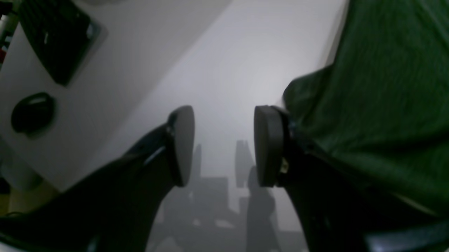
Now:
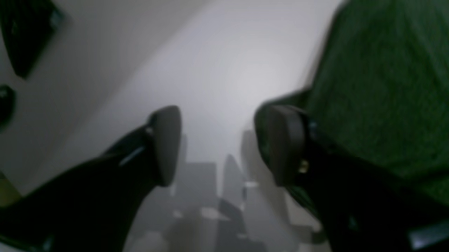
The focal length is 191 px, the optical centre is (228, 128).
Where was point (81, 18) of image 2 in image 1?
[114, 28]
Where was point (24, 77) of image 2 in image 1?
[65, 84]
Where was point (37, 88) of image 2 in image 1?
[76, 93]
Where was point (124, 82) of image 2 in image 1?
[156, 80]
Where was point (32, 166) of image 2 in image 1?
[73, 164]
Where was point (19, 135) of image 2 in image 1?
[60, 136]
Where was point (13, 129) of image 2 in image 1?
[55, 132]
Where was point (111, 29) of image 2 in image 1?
[142, 35]
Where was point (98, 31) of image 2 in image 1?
[130, 38]
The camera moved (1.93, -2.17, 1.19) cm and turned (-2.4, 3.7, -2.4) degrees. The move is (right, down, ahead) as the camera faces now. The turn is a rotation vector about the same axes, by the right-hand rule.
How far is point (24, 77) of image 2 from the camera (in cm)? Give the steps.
Same point in image 1: (65, 84)
Lens distortion: too large to triangulate
Estimated depth ≈ 31.2 cm
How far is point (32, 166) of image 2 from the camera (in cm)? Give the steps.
Same point in image 1: (73, 164)
Lens distortion: too large to triangulate
Estimated depth ≈ 26.9 cm
